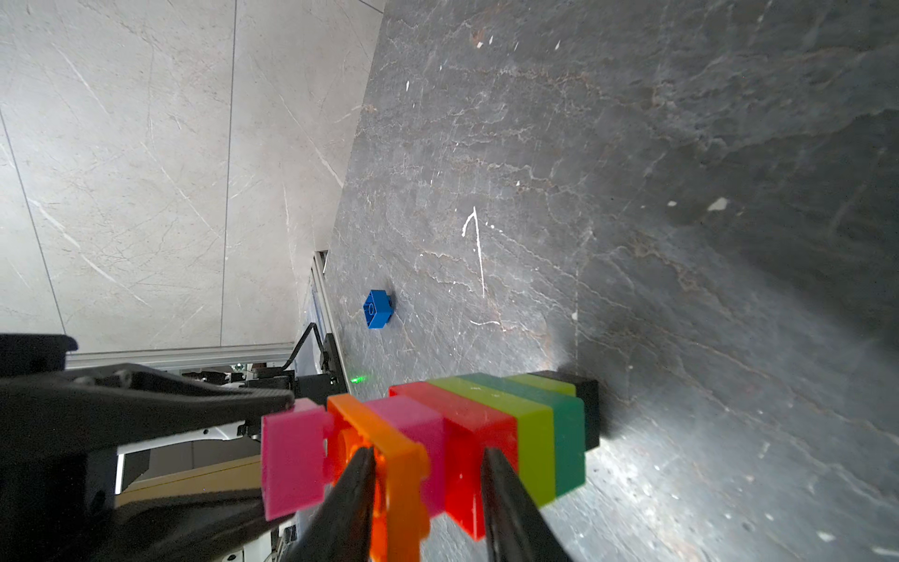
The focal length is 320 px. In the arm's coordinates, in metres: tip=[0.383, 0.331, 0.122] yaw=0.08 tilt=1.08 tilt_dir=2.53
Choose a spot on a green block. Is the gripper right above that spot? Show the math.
Green block: pixel (530, 428)
Spot straight below the gripper: (436, 461)
Offset right in the picture ≈ -0.001 m
Offset up in the picture ≈ 0.002 m
Picture right, in the arm's axes = (cos(yaw), sin(yaw)) = (cos(0.08), sin(0.08)) = (0.997, 0.080)
Picture up, in the arm's axes = (-sin(yaw), cos(yaw)) = (-0.080, 0.997)
Move = offset right × picture right + offset up × picture up = -0.001 × (0.997, 0.080) + 0.002 × (-0.080, 0.997) = (-0.001, 0.002) m
Goal = tip + move = (0.383, 0.331) + (-0.001, 0.002) = (0.382, 0.333) m
Length of the move = √((-0.001)² + 0.002²) = 0.002 m
Lined up (within 0.02 m)? 0.002 < 0.02, so yes
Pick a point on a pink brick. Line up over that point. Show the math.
Pink brick: pixel (292, 462)
Spot straight below the gripper: (436, 461)
Offset right in the picture ≈ -0.053 m
Offset up in the picture ≈ -0.011 m
Picture right, in the arm's axes = (cos(yaw), sin(yaw)) = (cos(0.08), sin(0.08)) = (0.997, 0.080)
Picture up, in the arm's axes = (-sin(yaw), cos(yaw)) = (-0.080, 0.997)
Move = offset right × picture right + offset up × picture up = -0.053 × (0.997, 0.080) + (-0.011) × (-0.080, 0.997) = (-0.052, -0.015) m
Goal = tip + move = (0.383, 0.331) + (-0.052, -0.015) = (0.331, 0.316) m
Length of the move = √((-0.052)² + (-0.015)²) = 0.054 m
Already lined up (within 0.02 m)? 0.054 ≥ 0.02, so no
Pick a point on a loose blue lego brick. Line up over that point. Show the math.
Loose blue lego brick: pixel (377, 309)
Spot straight below the gripper: (436, 461)
Offset right in the picture ≈ -0.254 m
Offset up in the picture ≈ 0.057 m
Picture right, in the arm's axes = (cos(yaw), sin(yaw)) = (cos(0.08), sin(0.08)) = (0.997, 0.080)
Picture up, in the arm's axes = (-sin(yaw), cos(yaw)) = (-0.080, 0.997)
Move = offset right × picture right + offset up × picture up = -0.254 × (0.997, 0.080) + 0.057 × (-0.080, 0.997) = (-0.258, 0.037) m
Goal = tip + move = (0.383, 0.331) + (-0.258, 0.037) = (0.125, 0.368) m
Length of the move = √((-0.258)² + 0.037²) = 0.261 m
Already lined up (within 0.02 m)? 0.261 ≥ 0.02, so no
